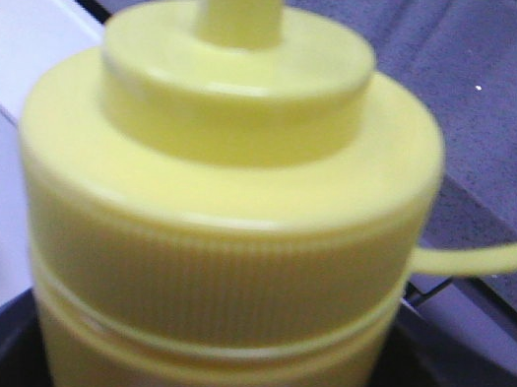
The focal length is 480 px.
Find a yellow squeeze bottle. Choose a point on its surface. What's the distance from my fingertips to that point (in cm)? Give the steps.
Where the fingertips would meet: pixel (215, 301), depth ≈ 11.7 cm
Yellow squeeze bottle: pixel (232, 180), depth ≈ 5.6 cm
Forward = object depth - fingertip depth = 5.6 - 11.7 = -6.1 cm
Right of the fingertips ≈ 0.0 cm
Down from the fingertips ≈ -3.1 cm
Total distance = √(forward² + right² + down²) = √((-6.1)² + 0.0² + (-3.1)²) = 6.8 cm
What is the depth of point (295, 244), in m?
0.052
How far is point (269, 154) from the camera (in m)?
0.058
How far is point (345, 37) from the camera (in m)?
0.070
